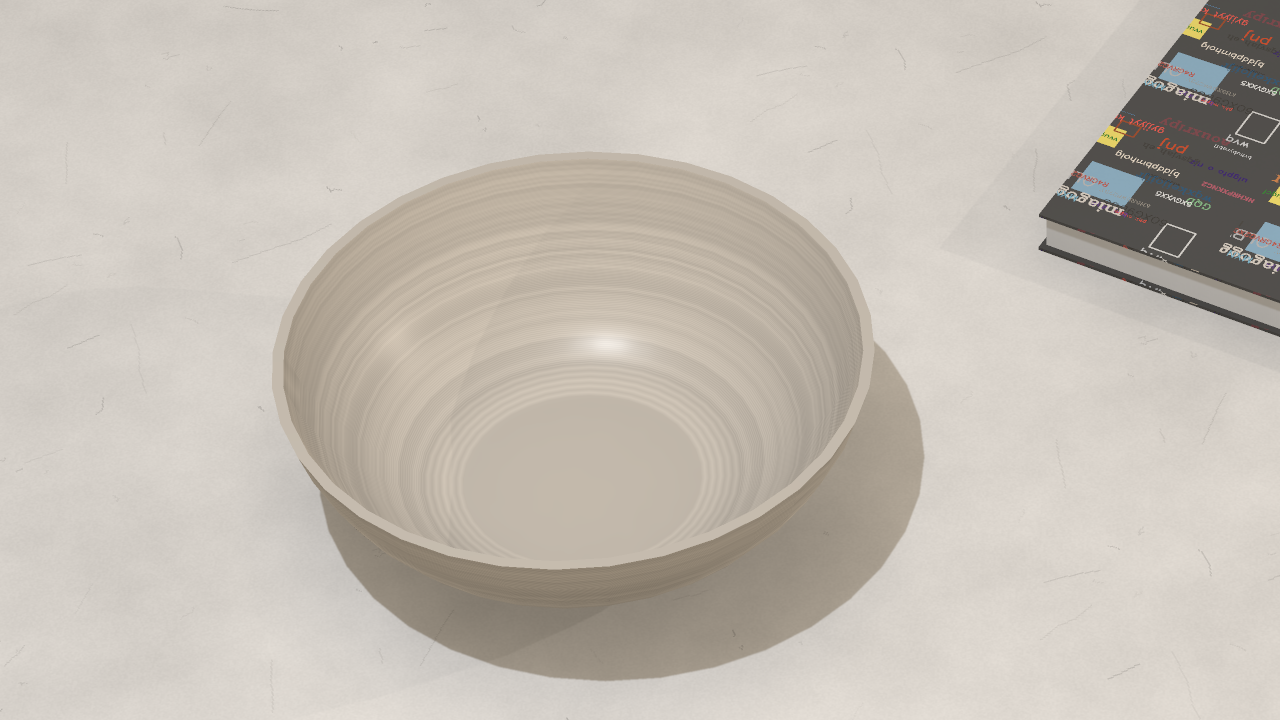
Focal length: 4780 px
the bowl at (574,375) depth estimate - 1.33 m
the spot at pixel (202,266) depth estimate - 1.38 m
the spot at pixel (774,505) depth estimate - 1.22 m
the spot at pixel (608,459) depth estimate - 1.31 m
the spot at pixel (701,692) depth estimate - 1.25 m
